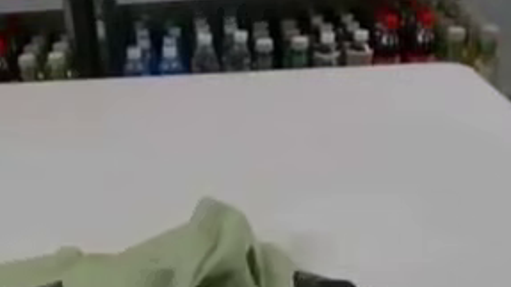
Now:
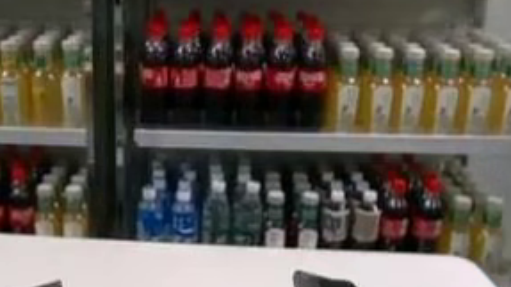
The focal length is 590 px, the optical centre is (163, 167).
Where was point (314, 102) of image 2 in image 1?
out of view
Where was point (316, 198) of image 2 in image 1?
[305, 42]
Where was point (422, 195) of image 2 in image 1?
[415, 30]
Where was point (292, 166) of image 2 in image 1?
[280, 12]
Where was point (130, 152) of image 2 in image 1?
[110, 11]
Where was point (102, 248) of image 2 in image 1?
[85, 88]
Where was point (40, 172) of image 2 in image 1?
[19, 42]
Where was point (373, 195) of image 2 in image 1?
[363, 34]
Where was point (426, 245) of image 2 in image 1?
hidden
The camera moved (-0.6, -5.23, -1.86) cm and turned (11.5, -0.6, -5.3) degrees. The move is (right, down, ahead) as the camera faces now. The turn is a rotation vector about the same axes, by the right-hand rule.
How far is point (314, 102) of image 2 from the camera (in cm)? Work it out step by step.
In image 1: out of view, so can't triangulate
Depth by eye: about 133.4 cm
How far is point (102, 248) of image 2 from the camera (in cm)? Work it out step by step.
In image 1: (85, 88)
Lens distortion: small
With the camera's turn undone = (85, 88) rotated by (-11.5, 0.6, 5.3) degrees = (94, 200)
Shift in y = 200 - 248 = -48 px
Pixels from centre = 200 - 167 = 33 px
Depth = (focal length * move down - pixels from centre * move ahead) / shift = (590 * (-5.23) - 33 * (-1.86)) / (-48) = (-3085.7 - (-61.38)) / (-48) = -3024.32 / (-48) = 63.0 cm
